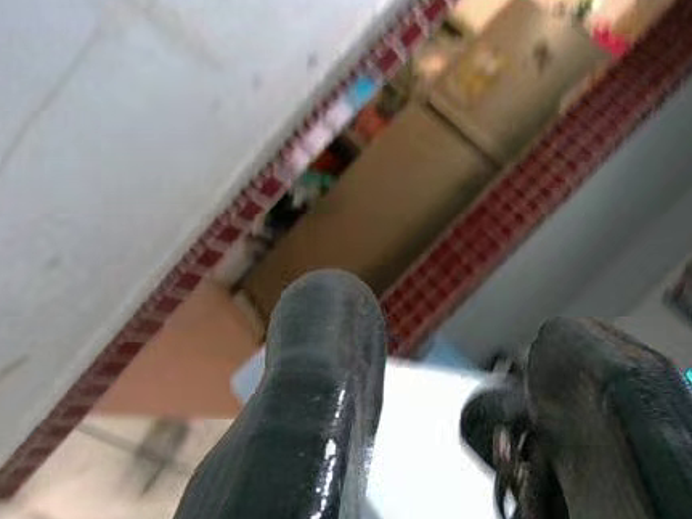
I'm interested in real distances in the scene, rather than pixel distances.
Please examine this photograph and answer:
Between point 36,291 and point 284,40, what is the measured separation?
1.532 ft

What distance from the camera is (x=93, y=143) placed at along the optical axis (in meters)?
0.825

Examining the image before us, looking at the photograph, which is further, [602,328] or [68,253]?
[68,253]

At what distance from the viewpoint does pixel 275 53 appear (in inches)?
34.65

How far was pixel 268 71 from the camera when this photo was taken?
2.922 feet

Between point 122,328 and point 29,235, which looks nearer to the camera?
point 29,235

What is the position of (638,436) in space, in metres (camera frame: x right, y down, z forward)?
(0.030, 0.018, 0.063)

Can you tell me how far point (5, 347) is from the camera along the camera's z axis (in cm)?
92.4

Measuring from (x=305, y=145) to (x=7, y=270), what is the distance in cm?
42.4

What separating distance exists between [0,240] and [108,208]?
0.421 ft

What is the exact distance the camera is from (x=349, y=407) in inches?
2.67

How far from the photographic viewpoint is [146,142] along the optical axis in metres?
0.860

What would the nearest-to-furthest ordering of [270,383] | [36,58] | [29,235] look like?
1. [270,383]
2. [36,58]
3. [29,235]

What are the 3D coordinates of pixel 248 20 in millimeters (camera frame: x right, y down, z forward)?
(-121, -298, 834)

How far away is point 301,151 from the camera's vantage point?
0.972m

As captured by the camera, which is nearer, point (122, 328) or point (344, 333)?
point (344, 333)

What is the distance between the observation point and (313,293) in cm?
9.5

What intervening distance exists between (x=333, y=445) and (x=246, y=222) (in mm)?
951

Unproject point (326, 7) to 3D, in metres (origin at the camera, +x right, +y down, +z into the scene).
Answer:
(-0.025, -0.332, 0.874)

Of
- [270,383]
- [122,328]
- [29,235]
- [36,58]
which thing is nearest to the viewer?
[270,383]

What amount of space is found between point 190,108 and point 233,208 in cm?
16.5

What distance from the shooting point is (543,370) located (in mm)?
93

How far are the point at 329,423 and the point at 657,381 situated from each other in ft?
0.119
